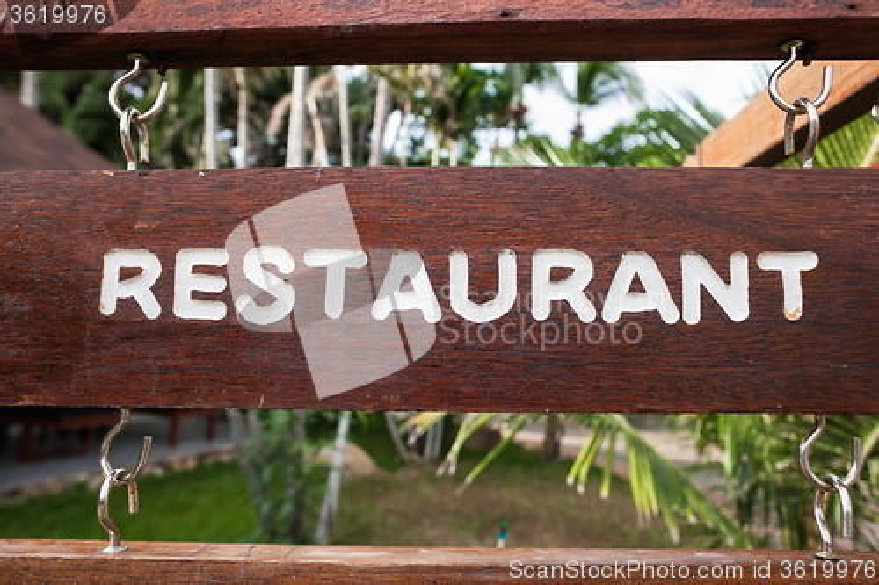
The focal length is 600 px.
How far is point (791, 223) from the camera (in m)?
0.38
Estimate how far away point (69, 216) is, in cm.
39.8
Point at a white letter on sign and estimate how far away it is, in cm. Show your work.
Location: (268, 285)
Edges: (262, 324), (271, 246)
Apparent span = √((271 − 262)² + (324 − 246)²) = 79 px
Real span ≈ 5.1 cm
Depth = focal length × real span / apparent span = 600 × 5.1 / 79 = 38.7 cm
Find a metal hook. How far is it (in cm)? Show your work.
Location: (120, 480)
Edges: (109, 552), (129, 410)
Apparent span = √((129 − 109)² + (552 − 410)²) = 143 px
Real span ≈ 9.4 cm
Depth = focal length × real span / apparent span = 600 × 9.4 / 143 = 39.4 cm
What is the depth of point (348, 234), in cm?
39.1
